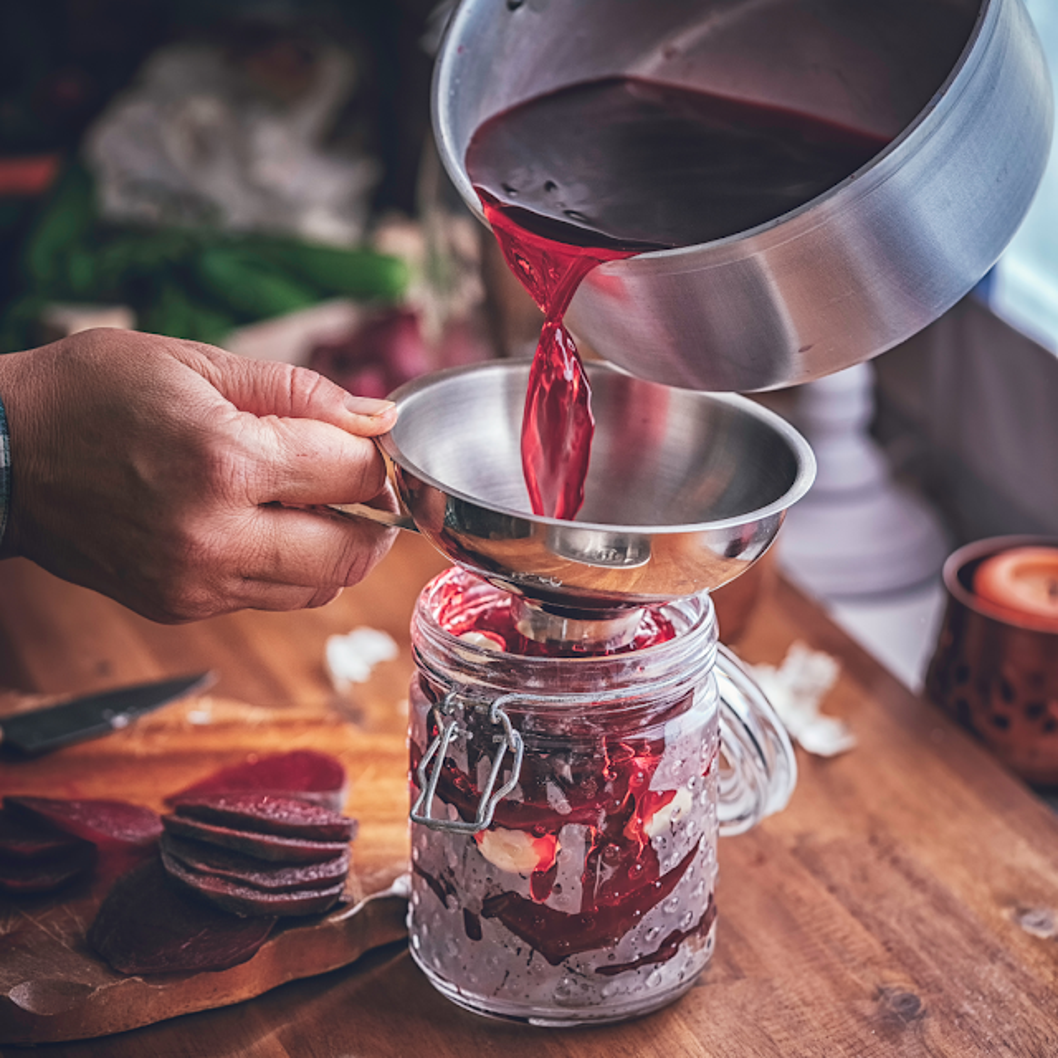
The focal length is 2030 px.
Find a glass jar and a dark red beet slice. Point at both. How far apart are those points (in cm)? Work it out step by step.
Glass jar: pixel (574, 807), depth ≈ 62.3 cm
Dark red beet slice: pixel (253, 867), depth ≈ 66.8 cm
Difference across the image ≈ 10.8 cm
Depth difference = 66.8 - 62.3 = 4.5 cm
Total distance = sqrt(difference across the image^2 + depth difference^2) = sqrt(10.8^2 + 4.5^2) = 11.7 cm
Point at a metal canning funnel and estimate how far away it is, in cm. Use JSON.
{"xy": [635, 490], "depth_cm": 69.1}
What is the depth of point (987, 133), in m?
0.577
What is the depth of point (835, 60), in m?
0.634
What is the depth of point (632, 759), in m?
0.631
